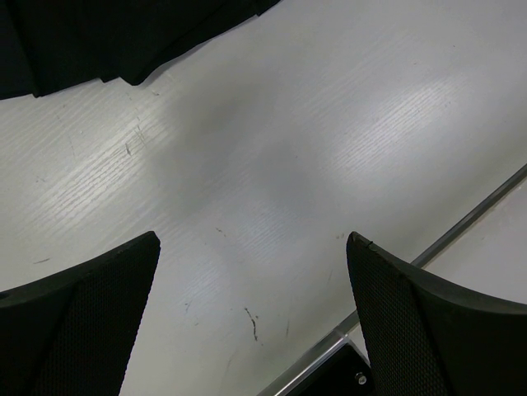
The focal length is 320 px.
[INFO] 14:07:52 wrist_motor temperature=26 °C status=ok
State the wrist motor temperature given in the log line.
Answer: The wrist motor temperature is 26 °C.
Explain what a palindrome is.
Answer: A palindrome is a word or phrase that reads the same forwards and backwards.
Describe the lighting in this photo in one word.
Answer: Dim
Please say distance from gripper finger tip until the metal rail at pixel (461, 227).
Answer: approx. 30.7 centimetres
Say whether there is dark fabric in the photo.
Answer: Yes, there is.
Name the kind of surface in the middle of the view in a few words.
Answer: A pale, scuffed, wood-grain surface
